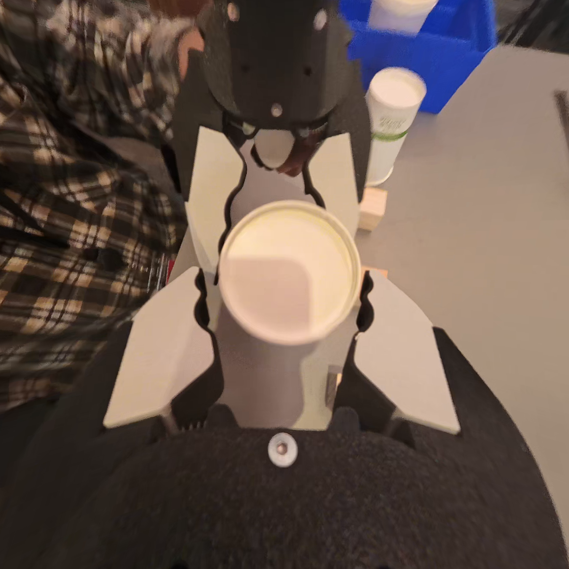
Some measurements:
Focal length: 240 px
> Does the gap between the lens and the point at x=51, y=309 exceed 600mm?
Nope.
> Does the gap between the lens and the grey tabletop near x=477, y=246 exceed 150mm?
Yep.
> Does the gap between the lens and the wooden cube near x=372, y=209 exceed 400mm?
Nope.
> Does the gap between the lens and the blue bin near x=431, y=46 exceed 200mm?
Yep.
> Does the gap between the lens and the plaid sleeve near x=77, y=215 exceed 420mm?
Nope.
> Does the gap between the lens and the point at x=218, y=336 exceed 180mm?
Yep.
